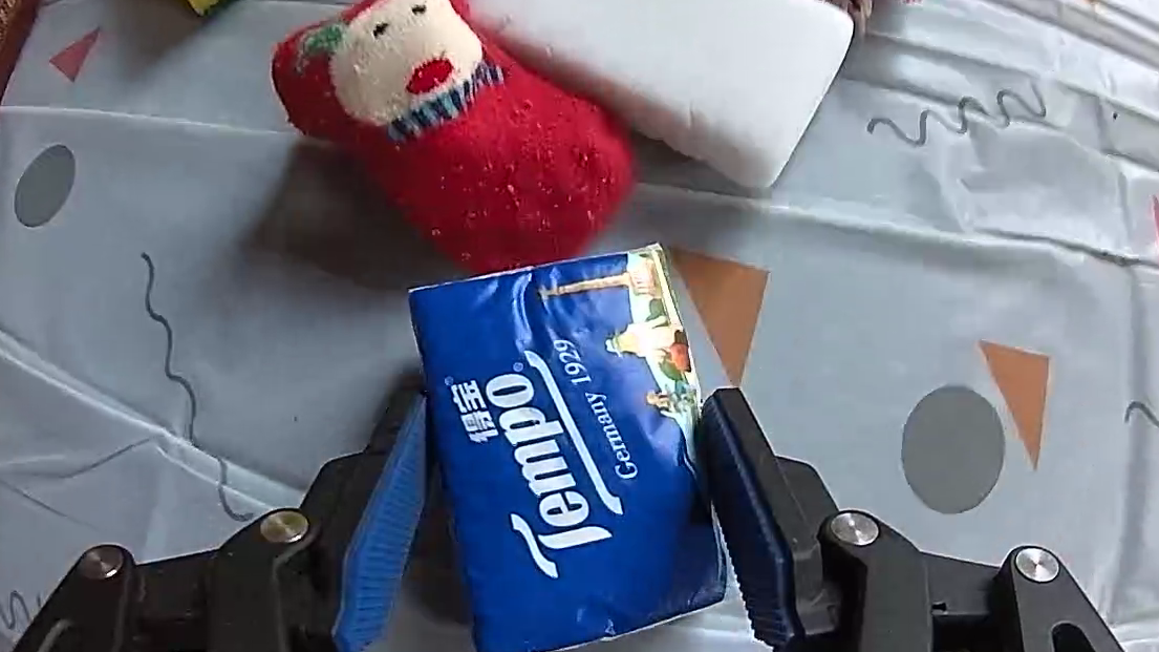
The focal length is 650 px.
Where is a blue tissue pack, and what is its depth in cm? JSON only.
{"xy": [561, 388], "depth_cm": 11.2}
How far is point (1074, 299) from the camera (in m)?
0.142
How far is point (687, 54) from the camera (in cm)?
15.5
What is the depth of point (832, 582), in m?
0.070
